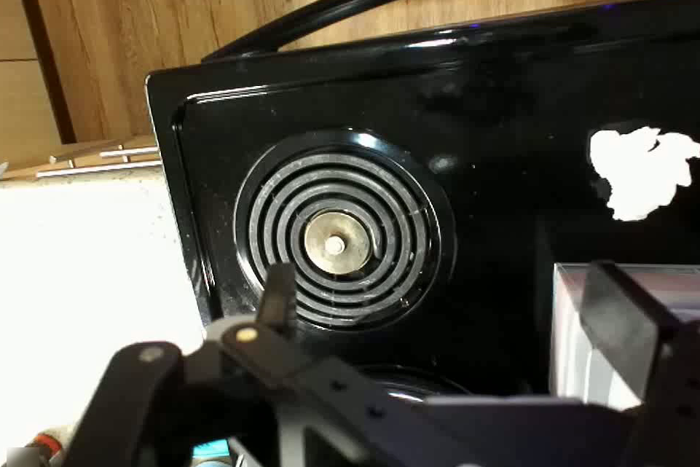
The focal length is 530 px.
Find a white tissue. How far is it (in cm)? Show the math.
Pixel: (643, 169)
Opposite edges: (643, 127), (650, 211)
Size in the image = √((650 - 643)² + (211 - 127)²) = 84 px
Physical size ≈ 6.0 cm
Distance from the camera = focal length · physical size / size in the image = 530 · 6.0 / 84 = 37.9 cm
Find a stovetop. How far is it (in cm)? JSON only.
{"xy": [462, 107], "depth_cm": 38.7}
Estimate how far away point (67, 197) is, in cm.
57.1
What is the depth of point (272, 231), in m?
0.44
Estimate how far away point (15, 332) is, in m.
0.67
